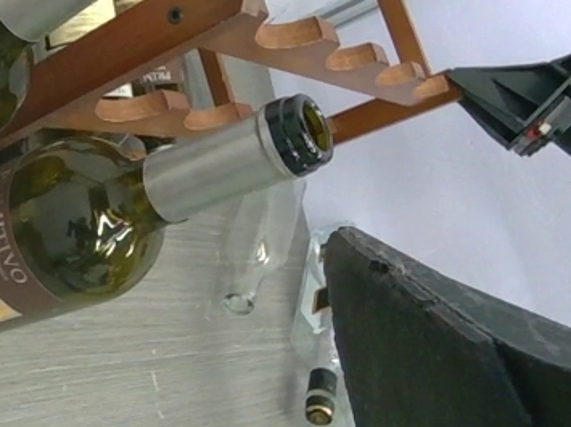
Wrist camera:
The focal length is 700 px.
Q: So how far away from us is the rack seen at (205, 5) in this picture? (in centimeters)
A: 29.1 cm
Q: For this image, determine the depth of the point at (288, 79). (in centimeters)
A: 102.9 cm
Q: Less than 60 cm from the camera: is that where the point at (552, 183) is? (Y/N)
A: N
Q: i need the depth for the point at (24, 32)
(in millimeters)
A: 226 mm
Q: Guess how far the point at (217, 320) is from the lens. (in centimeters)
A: 69.8 cm
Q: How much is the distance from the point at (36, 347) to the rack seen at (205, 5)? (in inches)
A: 11.8 in
